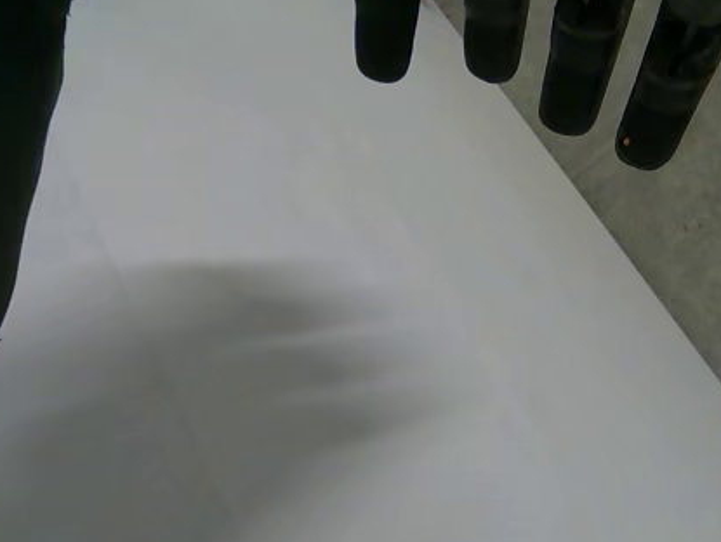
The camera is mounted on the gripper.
Question: Is the distance from the camera to the spot at pixel (271,301) smaller than the distance from the camera to the spot at pixel (254,131)?
Answer: Yes

Question: Give the depth of the spot at pixel (603,466) relative to the camera. Answer in cm.
Answer: 34.4 cm

Question: Tell me the distance from the viewpoint to the spot at pixel (659,186). Answer in cm.
Answer: 63.4 cm

Question: Need depth of the spot at pixel (351,358) from the camera. Answer in cm.
Answer: 26.5 cm

Question: How much more distant than the spot at pixel (280,320) is the spot at pixel (383,297) (cm)?
Answer: 5.5 cm

